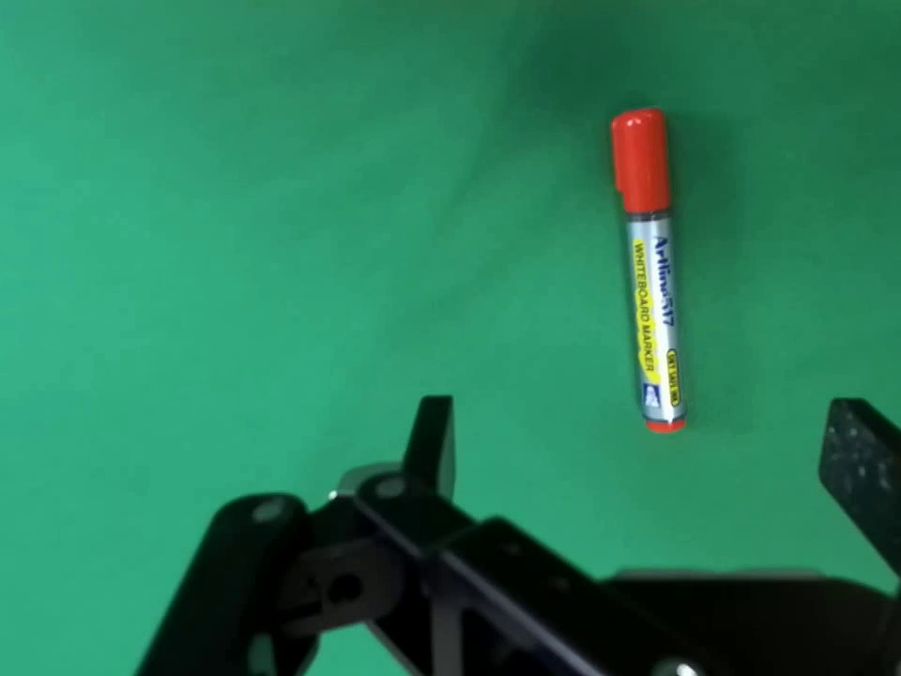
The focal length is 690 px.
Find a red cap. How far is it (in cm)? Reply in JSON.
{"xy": [637, 128], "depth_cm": 25.0}
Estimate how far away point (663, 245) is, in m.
0.27
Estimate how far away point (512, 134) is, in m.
0.26
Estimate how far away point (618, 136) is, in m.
0.26
